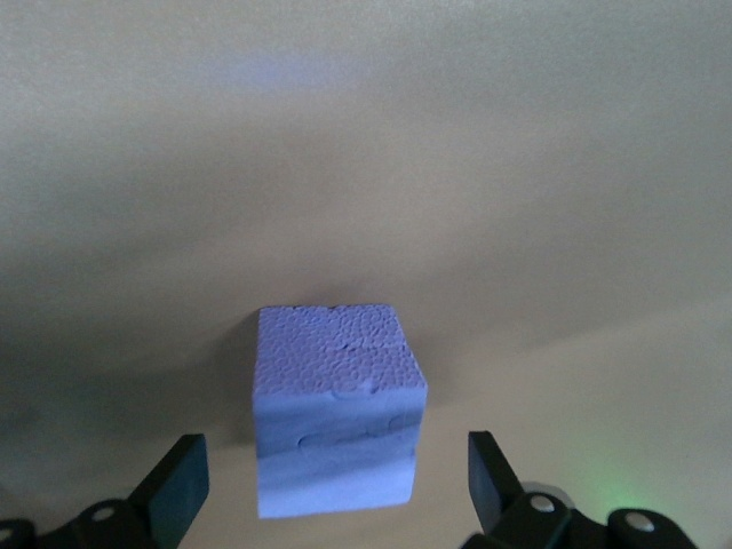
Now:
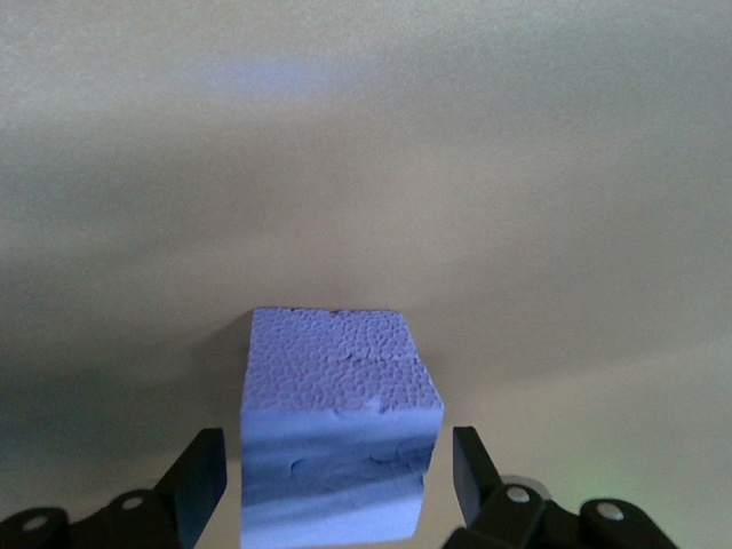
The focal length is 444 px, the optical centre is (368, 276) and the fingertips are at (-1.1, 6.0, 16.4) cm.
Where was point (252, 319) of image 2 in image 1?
[258, 318]
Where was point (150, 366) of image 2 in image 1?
[168, 361]
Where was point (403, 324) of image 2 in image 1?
[393, 315]
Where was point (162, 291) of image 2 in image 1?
[176, 295]
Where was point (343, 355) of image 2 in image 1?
[340, 345]
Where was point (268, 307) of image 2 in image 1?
[272, 306]
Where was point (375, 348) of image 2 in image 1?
[368, 338]
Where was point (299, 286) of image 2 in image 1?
[299, 286]
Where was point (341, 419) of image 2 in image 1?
[338, 400]
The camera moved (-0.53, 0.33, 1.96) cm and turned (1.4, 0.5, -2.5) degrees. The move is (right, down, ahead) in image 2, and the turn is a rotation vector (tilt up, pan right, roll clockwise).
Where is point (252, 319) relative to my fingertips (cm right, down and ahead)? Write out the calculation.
In image 1: (258, 318)
Lens distortion: small
Corrected for the turn = (258, 318) rotated by (-1.4, -0.5, 2.5) degrees = (252, 324)
Parallax in y = 324 - 319 = 5 px, too small to triangulate
Depth by eye ≈ 16.9 cm
Right of the camera = (x - centre x) * depth / focal length = (252 - 368) * 16.9 / 444 = -4.4 cm
Down from the camera = (y - centre y) * depth / focal length = (319 - 276) * 16.9 / 444 = 1.6 cm
From the fingertips = (right, down, depth) - fingertips = (-4.4, 1.6, 16.9) - (-1.1, 6.0, 16.4) = (-3.3, -4.4, 0.5) cm
Is that point where the fingertips would close? no
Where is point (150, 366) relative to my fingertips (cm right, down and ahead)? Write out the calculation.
In image 1: (168, 361)
Lens distortion: small, but the point shifts too little to triangulate reliably
Depth by eye ≈ 17.1 cm
Right of the camera = (x - centre x) * depth / focal length = (150 - 368) * 17.1 / 444 = -8.4 cm
Down from the camera = (y - centre y) * depth / focal length = (366 - 276) * 17.1 / 444 = 3.5 cm
From the fingertips = (right, down, depth) - fingertips = (-8.4, 3.5, 17.1) - (-1.1, 6.0, 16.4) = (-7.3, -2.5, 0.7) cm
Is that point where the fingertips would close? no
